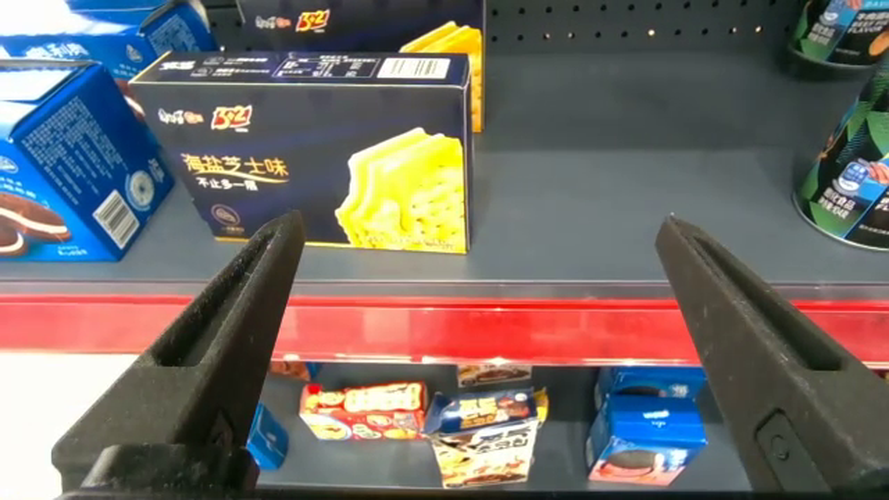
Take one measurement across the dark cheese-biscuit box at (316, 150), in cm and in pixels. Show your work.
Physical size: about 15.8 cm
Edge pixels: (164, 148), (471, 154)
Size in the image = sqrt((471 - 164)^2 + (154 - 148)^2) = 307 px
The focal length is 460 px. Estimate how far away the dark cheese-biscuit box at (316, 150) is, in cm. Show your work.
Depth = focal length * physical size / size in the image = 460 * 15.8 / 307 = 23.7 cm
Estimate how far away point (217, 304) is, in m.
0.091
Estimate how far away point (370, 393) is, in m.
0.560
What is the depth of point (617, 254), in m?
0.262
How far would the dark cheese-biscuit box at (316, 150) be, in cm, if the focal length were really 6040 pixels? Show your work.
Depth = focal length * physical size / size in the image = 6040 * 15.8 / 307 = 310.9 cm
